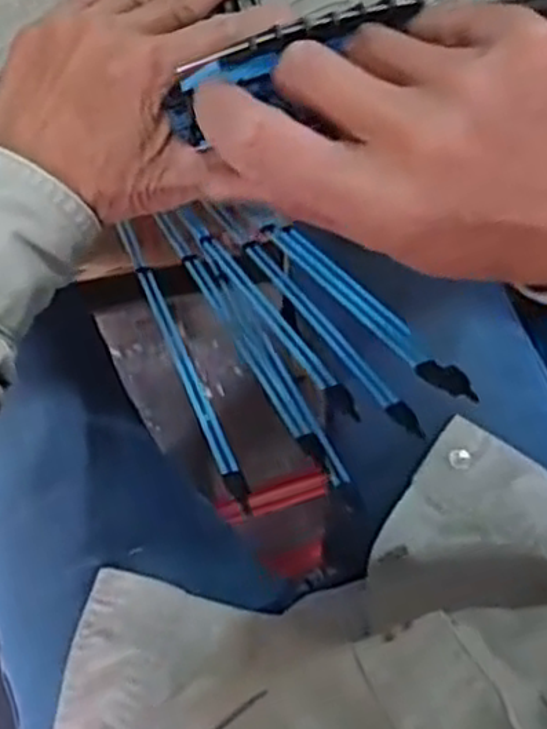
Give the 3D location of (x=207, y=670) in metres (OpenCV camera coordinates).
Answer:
(-0.036, 0.149, 0.486)

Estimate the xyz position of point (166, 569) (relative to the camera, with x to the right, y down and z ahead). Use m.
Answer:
(-0.062, 0.111, 0.525)

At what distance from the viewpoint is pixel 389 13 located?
25.8cm

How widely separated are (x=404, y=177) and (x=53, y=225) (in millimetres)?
135

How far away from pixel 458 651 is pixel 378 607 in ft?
0.44

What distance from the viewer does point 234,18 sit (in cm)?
34.0

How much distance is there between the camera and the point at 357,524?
581 millimetres

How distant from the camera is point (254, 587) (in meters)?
0.54

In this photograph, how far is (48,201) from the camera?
30.9 cm

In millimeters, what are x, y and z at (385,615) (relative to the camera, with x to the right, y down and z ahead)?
(49, 111, 452)

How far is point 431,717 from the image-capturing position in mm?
312

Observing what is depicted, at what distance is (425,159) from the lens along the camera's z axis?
0.23 metres

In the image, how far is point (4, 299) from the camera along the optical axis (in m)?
0.31

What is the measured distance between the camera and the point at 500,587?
0.47 m
